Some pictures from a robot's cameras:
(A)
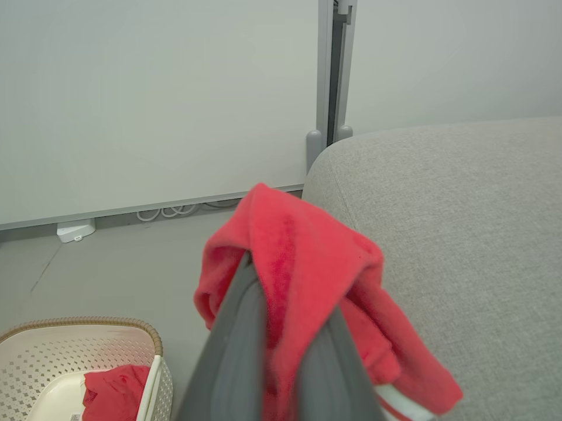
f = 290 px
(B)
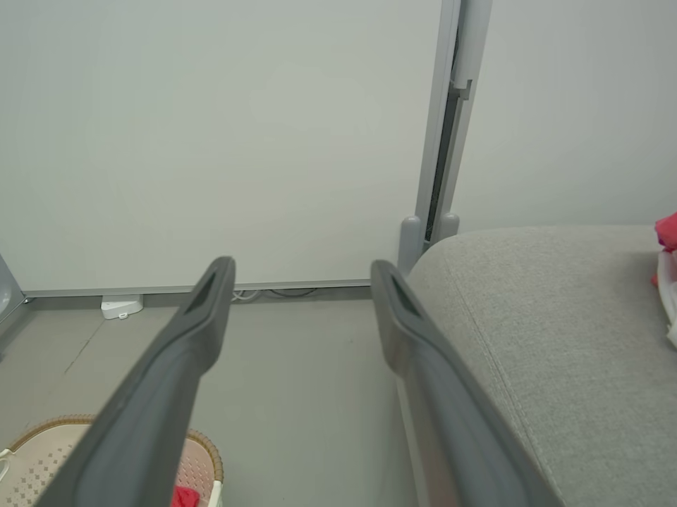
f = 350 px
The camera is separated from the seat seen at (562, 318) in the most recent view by 32 cm.
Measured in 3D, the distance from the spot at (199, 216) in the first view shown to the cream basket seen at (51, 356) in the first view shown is 48 cm.
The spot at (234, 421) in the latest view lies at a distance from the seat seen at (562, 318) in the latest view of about 53 cm.
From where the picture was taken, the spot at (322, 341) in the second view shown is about 77 cm away.
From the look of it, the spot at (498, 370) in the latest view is 30 cm from the camera.
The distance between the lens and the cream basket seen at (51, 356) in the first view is 48 cm.
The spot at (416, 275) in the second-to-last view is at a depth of 24 cm.
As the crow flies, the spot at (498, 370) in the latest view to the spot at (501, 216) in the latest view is 55 cm.
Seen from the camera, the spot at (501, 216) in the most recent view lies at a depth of 77 cm.
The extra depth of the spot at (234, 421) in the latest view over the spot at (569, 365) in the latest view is 32 cm.
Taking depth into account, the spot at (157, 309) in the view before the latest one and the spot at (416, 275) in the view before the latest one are 57 cm apart.
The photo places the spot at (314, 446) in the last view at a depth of 57 cm.
